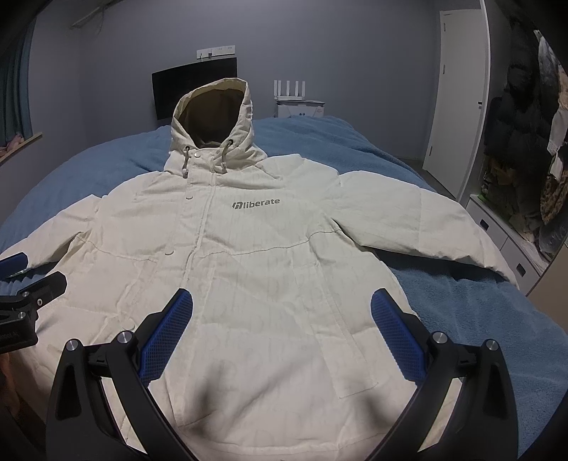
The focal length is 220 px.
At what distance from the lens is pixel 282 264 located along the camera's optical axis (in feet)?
0.926

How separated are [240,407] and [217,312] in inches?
4.14

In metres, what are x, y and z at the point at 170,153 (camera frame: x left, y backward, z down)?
(0.308, -0.516, -0.213)

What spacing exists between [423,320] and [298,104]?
173.4 cm

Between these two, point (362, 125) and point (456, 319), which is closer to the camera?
point (456, 319)

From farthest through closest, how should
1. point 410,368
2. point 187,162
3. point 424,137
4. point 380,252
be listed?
point 424,137, point 187,162, point 380,252, point 410,368

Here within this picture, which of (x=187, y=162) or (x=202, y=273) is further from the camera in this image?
(x=187, y=162)

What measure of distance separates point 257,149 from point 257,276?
0.344 metres

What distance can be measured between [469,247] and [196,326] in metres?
0.396

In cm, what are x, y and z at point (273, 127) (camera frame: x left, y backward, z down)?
(3.7, -80.0, -41.1)

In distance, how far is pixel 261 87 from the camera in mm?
1530

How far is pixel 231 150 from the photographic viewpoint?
17.78 inches

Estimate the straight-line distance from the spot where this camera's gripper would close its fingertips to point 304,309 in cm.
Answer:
11.0

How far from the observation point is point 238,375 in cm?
14.7

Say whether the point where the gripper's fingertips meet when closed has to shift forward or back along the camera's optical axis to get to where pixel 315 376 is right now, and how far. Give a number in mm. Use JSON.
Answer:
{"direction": "forward", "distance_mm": 24}

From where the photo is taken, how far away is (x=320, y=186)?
1.338 feet

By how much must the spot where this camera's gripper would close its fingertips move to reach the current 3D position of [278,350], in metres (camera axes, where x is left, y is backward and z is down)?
(0.005, -0.048, 0.071)

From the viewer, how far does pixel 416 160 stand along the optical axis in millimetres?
2155

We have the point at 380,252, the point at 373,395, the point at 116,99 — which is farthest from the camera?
the point at 116,99

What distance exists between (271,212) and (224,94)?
41.3 centimetres

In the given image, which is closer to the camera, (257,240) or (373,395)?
(373,395)

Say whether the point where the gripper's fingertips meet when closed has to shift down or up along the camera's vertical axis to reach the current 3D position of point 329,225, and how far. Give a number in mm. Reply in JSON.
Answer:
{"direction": "up", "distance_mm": 46}

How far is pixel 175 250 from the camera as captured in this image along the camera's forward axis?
30.3 centimetres

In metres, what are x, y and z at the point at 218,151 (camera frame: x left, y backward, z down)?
(0.147, -0.464, -0.181)

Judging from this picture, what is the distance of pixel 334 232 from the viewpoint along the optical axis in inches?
12.43

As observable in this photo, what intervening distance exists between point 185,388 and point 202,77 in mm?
1913

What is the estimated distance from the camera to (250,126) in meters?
0.479
